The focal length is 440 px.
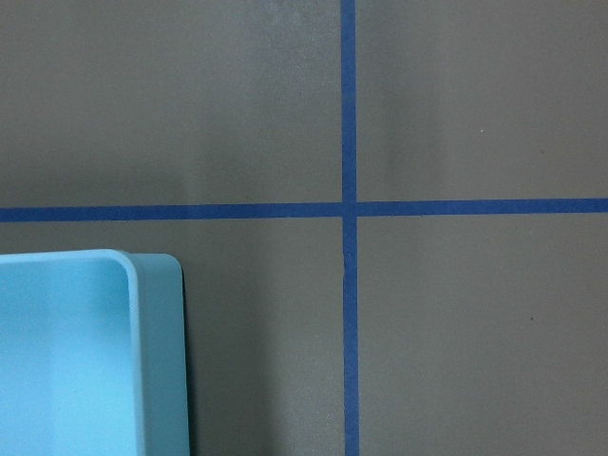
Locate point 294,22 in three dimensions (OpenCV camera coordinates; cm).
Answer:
(-0.7, -14.3, 30.7)

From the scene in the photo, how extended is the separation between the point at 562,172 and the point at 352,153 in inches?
5.83

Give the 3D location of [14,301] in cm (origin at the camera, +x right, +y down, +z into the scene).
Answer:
(-20.5, 5.3, 31.0)

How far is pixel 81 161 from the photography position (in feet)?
1.02

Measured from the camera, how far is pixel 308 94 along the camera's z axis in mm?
308

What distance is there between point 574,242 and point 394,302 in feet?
0.44

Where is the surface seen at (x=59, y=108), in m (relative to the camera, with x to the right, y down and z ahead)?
(-0.174, -0.084, 0.311)

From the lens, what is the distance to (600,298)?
309mm

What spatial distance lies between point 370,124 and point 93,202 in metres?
0.20

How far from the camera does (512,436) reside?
12.25 inches

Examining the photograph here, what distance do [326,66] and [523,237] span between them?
0.603 feet

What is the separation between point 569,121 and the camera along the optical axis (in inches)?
12.06

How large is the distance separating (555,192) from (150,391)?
0.948 feet

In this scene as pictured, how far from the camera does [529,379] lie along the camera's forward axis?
0.31 metres

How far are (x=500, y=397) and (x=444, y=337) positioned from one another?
59mm

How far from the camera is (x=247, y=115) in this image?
0.31 meters

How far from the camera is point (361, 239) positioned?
1.016 ft

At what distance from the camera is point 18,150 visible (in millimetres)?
311
